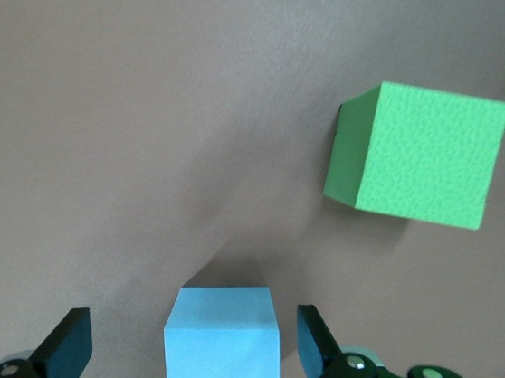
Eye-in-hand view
Relative to where the jaws point in the wrist view, the loose light blue cube at pixel (219,343) is 2.1 cm down.
For the tool tip to get to the green cube at pixel (414,153), move it 10.3 cm to the right, 7.4 cm up and 0.7 cm forward.
Depth-wise, along the approach, the loose light blue cube at pixel (219,343) lies in front of the fingers by 0.9 cm.
Centering the tool tip on the loose light blue cube at pixel (219,343) calls for a sideways translation of 1.2 cm to the right.
